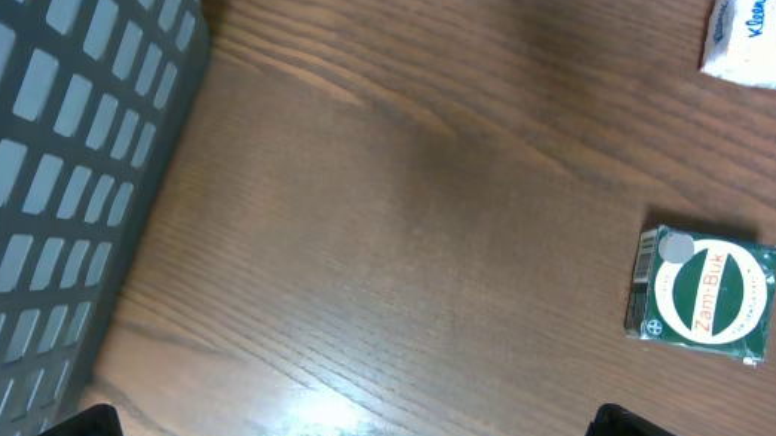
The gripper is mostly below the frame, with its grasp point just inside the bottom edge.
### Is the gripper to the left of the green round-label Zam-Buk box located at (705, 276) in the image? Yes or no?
yes

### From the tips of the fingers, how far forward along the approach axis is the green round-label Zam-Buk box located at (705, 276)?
6.2 in or so.

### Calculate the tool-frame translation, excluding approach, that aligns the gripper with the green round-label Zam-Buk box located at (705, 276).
You'd move 7.6 in to the right and 1.9 in down.

